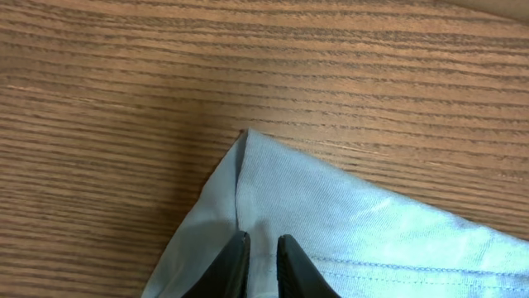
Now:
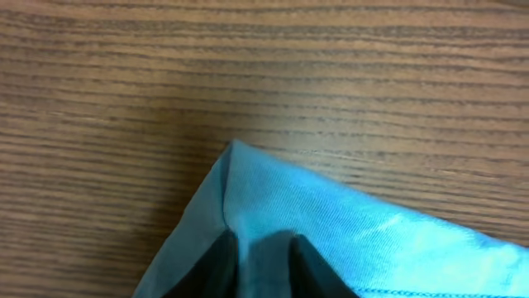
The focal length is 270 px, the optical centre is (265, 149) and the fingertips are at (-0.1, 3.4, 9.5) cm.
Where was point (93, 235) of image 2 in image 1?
[121, 210]
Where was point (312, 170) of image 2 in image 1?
[316, 158]
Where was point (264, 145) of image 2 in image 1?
[273, 134]
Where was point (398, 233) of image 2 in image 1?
[388, 214]
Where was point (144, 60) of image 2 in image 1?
[167, 54]
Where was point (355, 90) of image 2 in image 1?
[355, 88]
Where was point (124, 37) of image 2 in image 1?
[149, 32]
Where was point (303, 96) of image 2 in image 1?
[310, 91]
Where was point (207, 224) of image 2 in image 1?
[222, 201]
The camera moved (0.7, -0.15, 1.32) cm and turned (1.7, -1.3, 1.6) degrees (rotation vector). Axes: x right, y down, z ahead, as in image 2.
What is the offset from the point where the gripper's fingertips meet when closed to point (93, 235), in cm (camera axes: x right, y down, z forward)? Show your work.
In image 1: (121, 210)
Lens distortion: small
Corrected for the turn = (121, 210) rotated by (-1.7, 1.3, -1.6) degrees = (130, 222)
Disparity in x = 130 − 93 = 37 px
Pixels from centre = 130 − 265 = -135 px
Depth = (focal length × move right − pixels from centre × move ahead) / disparity = (270 × 0.7 − (-135) × 1.32) / 37 = (189 − (-178.2)) / 37 = 367.2 / 37 = 9.9 cm
Right of the camera = (x − centre x) × depth / focal length = (93 − 265) × 9.9 / 270 = -6.3 cm
Down from the camera = (y − centre y) × depth / focal length = (235 − 149) × 9.9 / 270 = 3.2 cm
From the fingertips = (right, down, depth) − fingertips = (-6.3, 3.2, 9.9) − (-0.1, 3.4, 9.5) = (-6.2, -0.2, 0.4) cm
Between the fingers? no
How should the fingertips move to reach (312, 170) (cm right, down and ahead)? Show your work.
In image 1: (316, 158)
Lens distortion: small
Corrected for the turn = (316, 158) rotated by (-1.7, 1.3, -1.6) degrees = (323, 165)
Disparity in x = 323 − 312 = 11 px
Pixels from centre = 323 − 265 = 58 px
Depth = (focal length × move right − pixels from centre × move ahead) / disparity = (270 × 0.7 − 58 × 1.32) / 11 = (189 − 76.56) / 11 = 112.44 / 11 = 10.2 cm
Right of the camera = (x − centre x) × depth / focal length = (312 − 265) × 10.2 / 270 = 1.8 cm
Down from the camera = (y − centre y) × depth / focal length = (170 − 149) × 10.2 / 270 = 0.8 cm
From the fingertips = (right, down, depth) − fingertips = (1.8, 0.8, 10.2) − (-0.1, 3.4, 9.5) = (1.9, -2.6, 0.7) cm
Between the fingers? no
